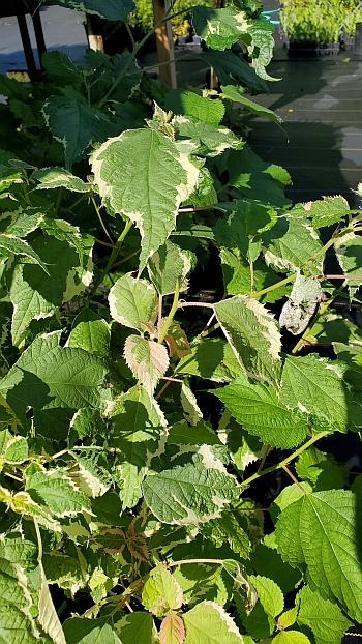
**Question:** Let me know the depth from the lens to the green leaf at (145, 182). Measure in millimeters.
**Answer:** 751 millimeters.

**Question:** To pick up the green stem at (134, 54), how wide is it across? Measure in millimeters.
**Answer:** 5 millimeters.

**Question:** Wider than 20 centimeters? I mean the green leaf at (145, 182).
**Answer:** Nope.

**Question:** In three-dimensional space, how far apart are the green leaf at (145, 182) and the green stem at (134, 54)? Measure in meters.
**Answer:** 0.378 meters.

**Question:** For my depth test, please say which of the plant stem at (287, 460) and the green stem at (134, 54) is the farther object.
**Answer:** The green stem.

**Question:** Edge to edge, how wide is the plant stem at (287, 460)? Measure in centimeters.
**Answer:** 0.5 centimeters.

